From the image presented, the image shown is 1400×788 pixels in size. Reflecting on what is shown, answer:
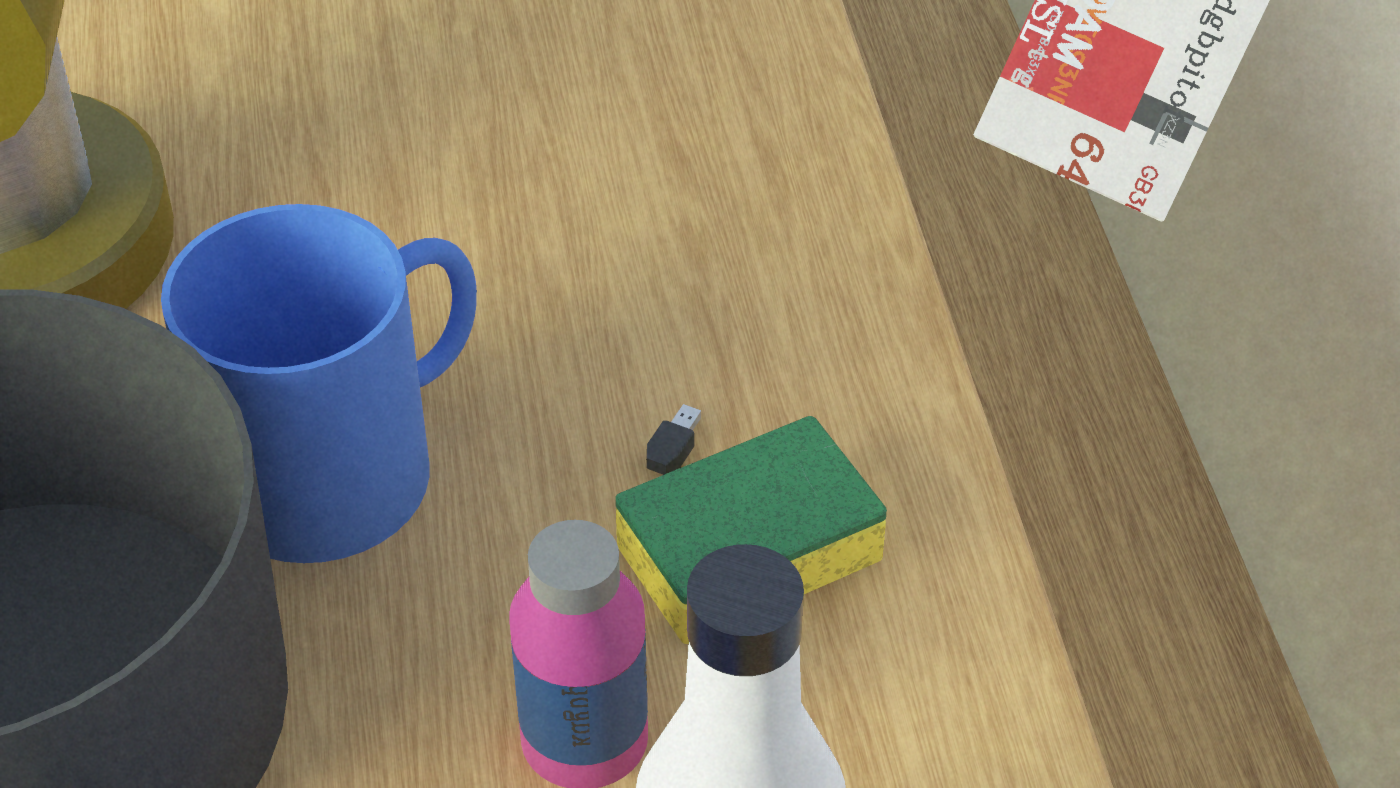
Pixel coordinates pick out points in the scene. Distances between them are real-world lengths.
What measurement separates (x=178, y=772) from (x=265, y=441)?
5.23 inches

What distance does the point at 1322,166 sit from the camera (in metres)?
1.467

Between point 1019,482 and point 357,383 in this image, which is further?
point 1019,482

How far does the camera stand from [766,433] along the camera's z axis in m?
0.918

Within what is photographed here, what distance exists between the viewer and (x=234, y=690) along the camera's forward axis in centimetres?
80.0

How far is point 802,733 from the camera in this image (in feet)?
2.129

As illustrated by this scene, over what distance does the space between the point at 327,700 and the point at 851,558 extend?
202 mm

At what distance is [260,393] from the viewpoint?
84.5cm

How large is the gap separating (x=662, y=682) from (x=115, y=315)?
0.237 meters

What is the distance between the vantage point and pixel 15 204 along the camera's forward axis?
96.8cm

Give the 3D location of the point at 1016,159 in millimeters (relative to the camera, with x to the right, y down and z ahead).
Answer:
(265, -196, 1998)

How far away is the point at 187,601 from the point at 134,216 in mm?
187

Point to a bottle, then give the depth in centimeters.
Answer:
[579,659], 79.1 centimeters

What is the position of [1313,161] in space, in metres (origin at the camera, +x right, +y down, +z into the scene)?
(0.380, -0.144, 1.480)

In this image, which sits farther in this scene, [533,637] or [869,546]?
[869,546]

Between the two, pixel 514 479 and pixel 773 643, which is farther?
pixel 514 479

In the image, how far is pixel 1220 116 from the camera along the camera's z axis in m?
1.635

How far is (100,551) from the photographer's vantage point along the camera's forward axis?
91.3cm

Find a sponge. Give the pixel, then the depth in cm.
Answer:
(752,504), 89.4 cm
